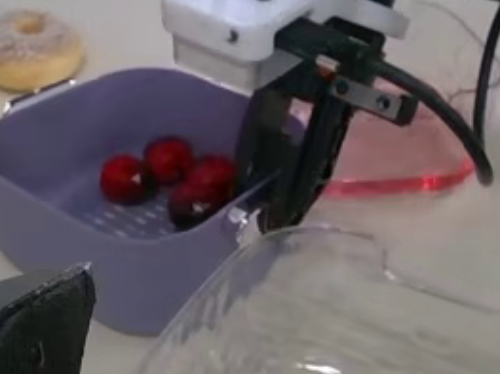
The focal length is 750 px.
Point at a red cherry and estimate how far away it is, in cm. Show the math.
Location: (126, 183)
Edge pixels: (110, 158), (140, 203)
Span in the image = √((140 - 110)² + (203 - 158)²) = 54 px
Real span ≈ 3.0 cm
Depth = focal length · real span / span in the image = 750 · 3.0 / 54 = 41.7 cm
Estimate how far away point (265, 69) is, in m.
0.26
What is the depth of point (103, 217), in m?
0.42
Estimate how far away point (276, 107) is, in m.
0.33
